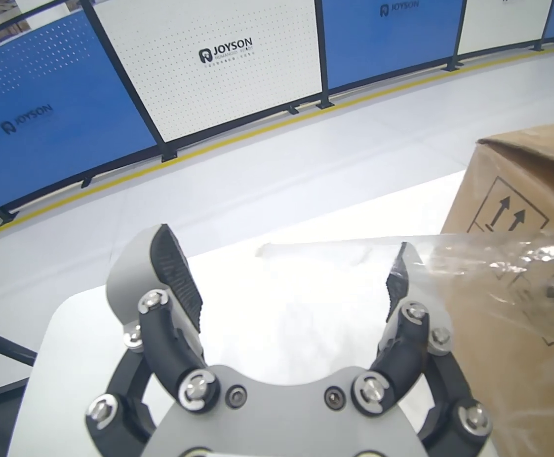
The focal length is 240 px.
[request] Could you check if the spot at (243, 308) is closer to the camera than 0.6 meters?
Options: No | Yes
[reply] Yes
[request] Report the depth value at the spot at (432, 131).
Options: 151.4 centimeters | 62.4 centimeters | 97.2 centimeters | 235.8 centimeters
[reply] 151.4 centimeters
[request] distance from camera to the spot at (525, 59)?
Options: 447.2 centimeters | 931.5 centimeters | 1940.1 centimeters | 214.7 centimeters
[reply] 214.7 centimeters
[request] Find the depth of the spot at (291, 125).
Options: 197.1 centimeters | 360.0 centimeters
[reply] 197.1 centimeters
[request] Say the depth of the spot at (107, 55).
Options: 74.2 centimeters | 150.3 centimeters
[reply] 150.3 centimeters
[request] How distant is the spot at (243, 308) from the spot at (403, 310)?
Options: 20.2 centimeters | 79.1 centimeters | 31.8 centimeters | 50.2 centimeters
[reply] 20.2 centimeters
